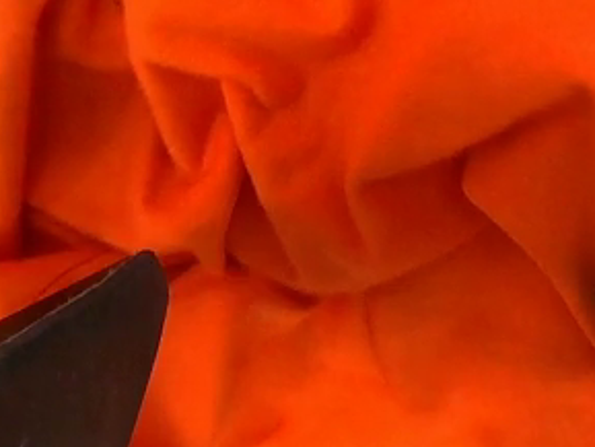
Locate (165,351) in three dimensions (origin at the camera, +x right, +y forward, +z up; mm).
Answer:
(-27, 177, -27)

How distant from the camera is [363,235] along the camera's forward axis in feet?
0.473

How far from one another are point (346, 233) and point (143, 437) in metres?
0.068

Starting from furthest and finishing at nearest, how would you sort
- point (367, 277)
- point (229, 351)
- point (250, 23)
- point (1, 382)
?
point (229, 351), point (367, 277), point (250, 23), point (1, 382)

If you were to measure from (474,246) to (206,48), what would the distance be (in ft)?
0.216

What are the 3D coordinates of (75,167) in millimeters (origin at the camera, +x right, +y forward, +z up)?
(-43, 165, 11)

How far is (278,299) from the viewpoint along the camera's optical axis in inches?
7.14

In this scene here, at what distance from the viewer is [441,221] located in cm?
14.6

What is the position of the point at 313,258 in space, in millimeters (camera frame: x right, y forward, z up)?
(3, 151, -6)

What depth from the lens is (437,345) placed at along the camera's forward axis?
16.9 centimetres

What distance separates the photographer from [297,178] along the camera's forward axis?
0.459ft

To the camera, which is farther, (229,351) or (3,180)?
(229,351)

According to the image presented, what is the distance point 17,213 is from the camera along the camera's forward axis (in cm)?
16.5

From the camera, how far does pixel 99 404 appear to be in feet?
0.417

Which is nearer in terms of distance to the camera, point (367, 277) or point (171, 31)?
point (171, 31)

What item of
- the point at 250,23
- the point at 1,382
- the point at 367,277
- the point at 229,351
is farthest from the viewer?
the point at 229,351

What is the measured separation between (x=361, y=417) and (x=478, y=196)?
0.265 feet

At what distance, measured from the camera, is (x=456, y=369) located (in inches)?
6.74

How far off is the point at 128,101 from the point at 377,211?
0.170ft

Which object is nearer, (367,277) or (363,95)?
(363,95)

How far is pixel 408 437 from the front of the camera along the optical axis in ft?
0.627

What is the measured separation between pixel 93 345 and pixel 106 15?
5.9cm
